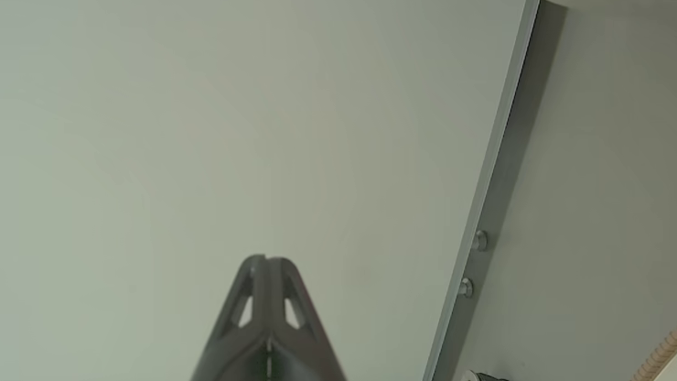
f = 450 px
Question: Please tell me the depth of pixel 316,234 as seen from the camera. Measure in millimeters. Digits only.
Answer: 725

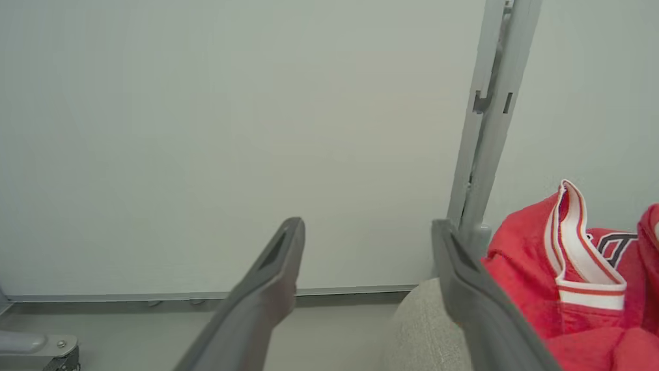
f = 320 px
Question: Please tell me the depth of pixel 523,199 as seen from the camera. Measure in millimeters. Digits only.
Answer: 598

